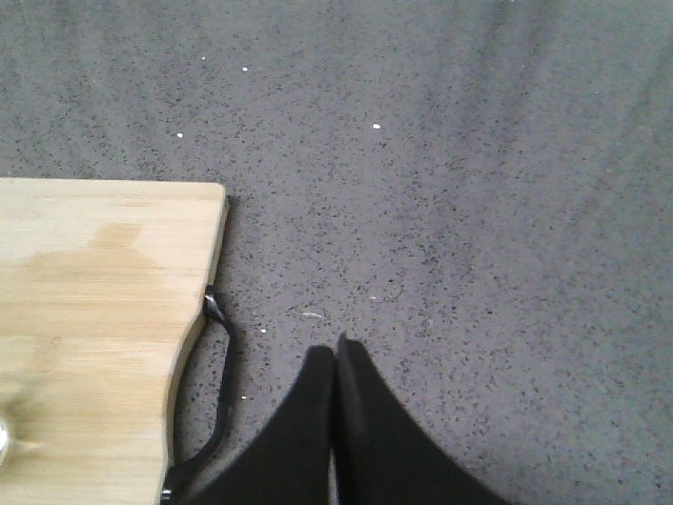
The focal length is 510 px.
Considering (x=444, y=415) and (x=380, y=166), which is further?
(x=380, y=166)

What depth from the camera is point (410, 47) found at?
49.1cm

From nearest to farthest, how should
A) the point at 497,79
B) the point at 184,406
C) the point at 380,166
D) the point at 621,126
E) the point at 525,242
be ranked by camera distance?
the point at 184,406 → the point at 525,242 → the point at 380,166 → the point at 621,126 → the point at 497,79

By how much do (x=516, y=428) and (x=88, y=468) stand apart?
19.8cm

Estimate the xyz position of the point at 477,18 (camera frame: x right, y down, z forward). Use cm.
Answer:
(14.1, -22.8, 53.1)

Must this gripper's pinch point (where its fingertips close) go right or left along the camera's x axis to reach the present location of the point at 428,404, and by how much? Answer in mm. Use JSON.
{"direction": "right", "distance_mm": 44}

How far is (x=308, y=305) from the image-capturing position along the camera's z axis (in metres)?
0.301

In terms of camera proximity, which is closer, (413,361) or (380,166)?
(413,361)

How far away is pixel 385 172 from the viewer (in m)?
0.378

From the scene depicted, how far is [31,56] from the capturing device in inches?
18.39

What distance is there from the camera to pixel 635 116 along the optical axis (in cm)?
42.7

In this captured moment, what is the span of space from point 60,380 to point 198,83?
282 mm

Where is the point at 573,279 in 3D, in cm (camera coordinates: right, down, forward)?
(14.3, 2.3, 31.8)

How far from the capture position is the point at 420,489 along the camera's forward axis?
0.063m

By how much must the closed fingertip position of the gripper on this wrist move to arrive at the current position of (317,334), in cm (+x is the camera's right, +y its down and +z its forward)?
(-1.4, 2.0, 17.1)

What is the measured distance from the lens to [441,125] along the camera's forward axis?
1.360ft

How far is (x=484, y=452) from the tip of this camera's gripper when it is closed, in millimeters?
164

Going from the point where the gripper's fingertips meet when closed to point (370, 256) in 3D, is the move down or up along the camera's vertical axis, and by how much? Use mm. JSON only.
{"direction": "up", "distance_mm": 22}

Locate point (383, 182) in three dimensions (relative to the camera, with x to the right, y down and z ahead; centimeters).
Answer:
(3.1, -4.2, 37.0)

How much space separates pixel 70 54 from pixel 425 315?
400 mm

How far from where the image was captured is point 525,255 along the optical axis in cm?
32.9

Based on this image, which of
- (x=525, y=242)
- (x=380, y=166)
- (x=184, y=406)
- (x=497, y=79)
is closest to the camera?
(x=184, y=406)

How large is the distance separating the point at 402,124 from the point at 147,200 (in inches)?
8.03

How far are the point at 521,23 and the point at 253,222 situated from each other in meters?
0.366

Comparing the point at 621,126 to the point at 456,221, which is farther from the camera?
the point at 621,126

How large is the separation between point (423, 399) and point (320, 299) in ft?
0.267

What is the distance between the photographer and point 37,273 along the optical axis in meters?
0.290
